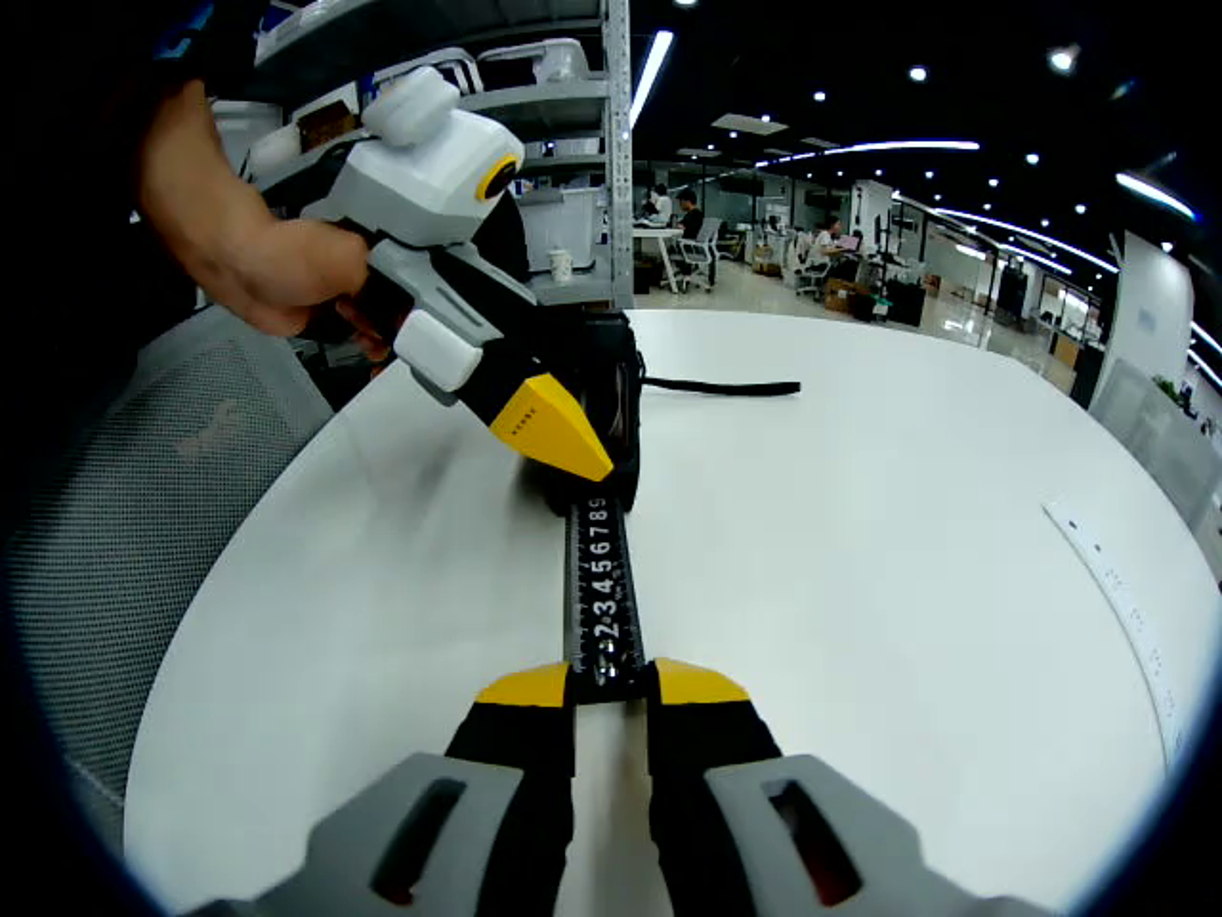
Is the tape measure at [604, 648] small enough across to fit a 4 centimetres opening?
Yes
